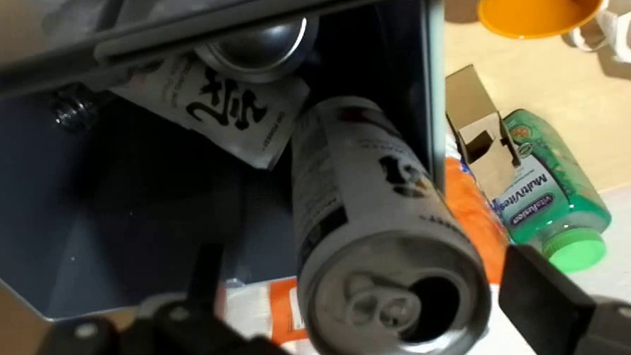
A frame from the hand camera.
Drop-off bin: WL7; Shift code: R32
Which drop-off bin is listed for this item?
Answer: Bin WL7
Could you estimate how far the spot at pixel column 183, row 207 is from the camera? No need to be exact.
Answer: approx. 31 cm
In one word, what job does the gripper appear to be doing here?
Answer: Sorting
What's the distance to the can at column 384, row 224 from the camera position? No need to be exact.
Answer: approx. 15 cm
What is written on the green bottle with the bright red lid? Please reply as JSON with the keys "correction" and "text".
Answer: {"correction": "The lid is bright green, not red", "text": "MultiVites"}
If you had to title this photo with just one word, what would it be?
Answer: Decluttering
